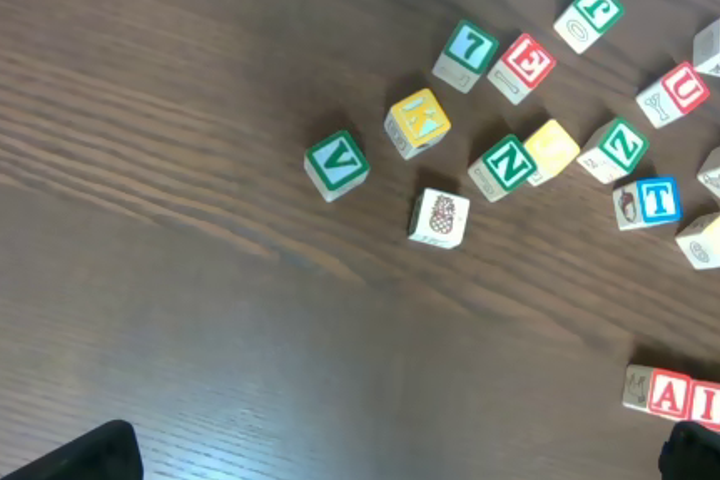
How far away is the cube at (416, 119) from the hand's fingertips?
11.1 inches
